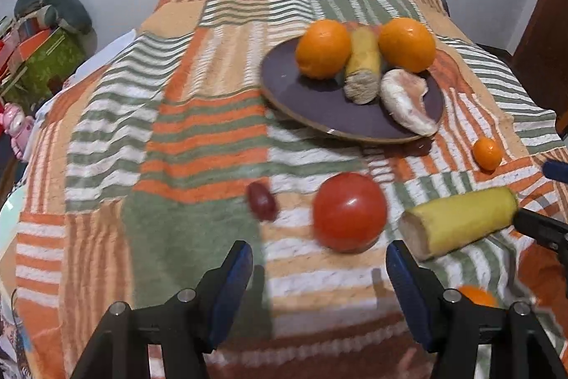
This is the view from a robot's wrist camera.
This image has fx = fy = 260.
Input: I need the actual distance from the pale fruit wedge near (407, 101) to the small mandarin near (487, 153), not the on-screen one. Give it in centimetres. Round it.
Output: 9 cm.
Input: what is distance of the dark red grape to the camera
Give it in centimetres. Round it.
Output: 16 cm.
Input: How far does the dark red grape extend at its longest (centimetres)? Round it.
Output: 3 cm.
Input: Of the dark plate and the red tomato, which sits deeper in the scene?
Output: The dark plate.
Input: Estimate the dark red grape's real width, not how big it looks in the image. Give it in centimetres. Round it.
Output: 2 cm.
